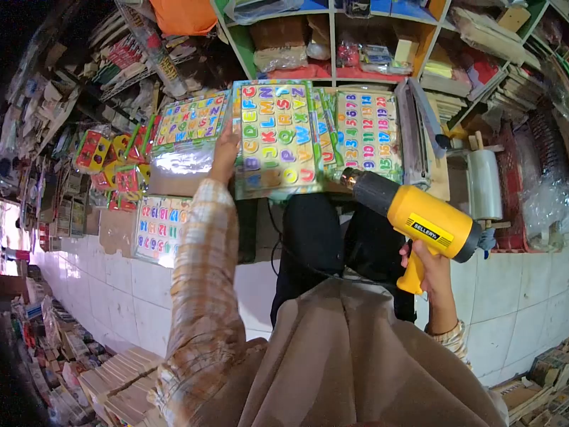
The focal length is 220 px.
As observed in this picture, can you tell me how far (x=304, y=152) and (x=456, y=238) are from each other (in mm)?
376

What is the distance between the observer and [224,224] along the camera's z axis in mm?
414

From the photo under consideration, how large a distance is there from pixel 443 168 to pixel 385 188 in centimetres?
46.1

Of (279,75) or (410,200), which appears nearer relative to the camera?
(410,200)

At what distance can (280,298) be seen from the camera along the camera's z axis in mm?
540

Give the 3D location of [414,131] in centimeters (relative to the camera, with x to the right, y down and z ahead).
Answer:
(37.2, -24.5, 52.6)

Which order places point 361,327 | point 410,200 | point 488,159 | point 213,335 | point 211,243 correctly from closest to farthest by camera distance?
1. point 213,335
2. point 410,200
3. point 361,327
4. point 211,243
5. point 488,159

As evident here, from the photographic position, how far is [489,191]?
0.551 meters

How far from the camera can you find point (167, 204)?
24.80 inches

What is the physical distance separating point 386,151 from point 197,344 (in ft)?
2.148

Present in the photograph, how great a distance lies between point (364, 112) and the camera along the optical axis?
24.62 inches

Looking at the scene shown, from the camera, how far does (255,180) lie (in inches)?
19.06

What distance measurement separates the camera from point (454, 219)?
23.3 cm

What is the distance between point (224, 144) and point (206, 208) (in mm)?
145

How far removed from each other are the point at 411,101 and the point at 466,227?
1.657 ft

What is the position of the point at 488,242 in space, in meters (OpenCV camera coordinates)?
(0.762, 0.112, 0.553)

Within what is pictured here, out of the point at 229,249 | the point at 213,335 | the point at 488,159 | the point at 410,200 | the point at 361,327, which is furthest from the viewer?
the point at 488,159

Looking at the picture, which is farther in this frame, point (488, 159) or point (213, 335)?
point (488, 159)

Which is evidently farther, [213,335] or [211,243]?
[211,243]

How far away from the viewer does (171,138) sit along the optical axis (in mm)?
679

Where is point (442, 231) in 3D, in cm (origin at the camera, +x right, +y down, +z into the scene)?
(21.3, 2.5, 24.0)

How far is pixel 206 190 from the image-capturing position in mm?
397

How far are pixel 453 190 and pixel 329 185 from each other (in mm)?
1585
